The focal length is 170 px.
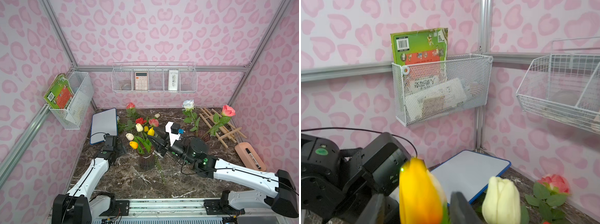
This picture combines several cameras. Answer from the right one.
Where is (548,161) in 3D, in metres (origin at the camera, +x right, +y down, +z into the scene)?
(0.315, 0.151, 0.664)

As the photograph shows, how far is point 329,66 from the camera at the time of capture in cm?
43.8

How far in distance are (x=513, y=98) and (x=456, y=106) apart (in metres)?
0.238

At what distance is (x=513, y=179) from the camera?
674 millimetres

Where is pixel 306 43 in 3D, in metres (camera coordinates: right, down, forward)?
(-0.389, -0.175, 0.393)

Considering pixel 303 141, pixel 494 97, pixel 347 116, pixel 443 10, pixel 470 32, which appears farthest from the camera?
pixel 494 97

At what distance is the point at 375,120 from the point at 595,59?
2.020ft

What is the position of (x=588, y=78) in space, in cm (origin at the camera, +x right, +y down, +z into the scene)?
(34.6, -8.2, 53.1)

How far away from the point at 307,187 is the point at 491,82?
0.722 m

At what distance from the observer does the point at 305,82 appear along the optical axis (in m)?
0.413

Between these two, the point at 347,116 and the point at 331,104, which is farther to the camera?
the point at 347,116

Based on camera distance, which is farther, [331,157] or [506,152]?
[506,152]

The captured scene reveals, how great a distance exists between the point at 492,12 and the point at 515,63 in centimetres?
20.8

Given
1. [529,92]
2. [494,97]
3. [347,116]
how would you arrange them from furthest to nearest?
[494,97] → [529,92] → [347,116]

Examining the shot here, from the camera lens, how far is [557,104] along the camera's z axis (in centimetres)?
42.8

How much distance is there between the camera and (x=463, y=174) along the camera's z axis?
25.22 inches

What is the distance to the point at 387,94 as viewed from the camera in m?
0.568

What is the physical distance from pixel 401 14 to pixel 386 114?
31.6 centimetres

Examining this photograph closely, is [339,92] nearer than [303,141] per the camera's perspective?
No

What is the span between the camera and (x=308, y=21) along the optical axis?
38.4cm

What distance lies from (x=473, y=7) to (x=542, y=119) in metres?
0.455

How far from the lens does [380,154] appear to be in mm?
220

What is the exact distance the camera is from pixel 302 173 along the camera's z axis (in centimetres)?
16.1
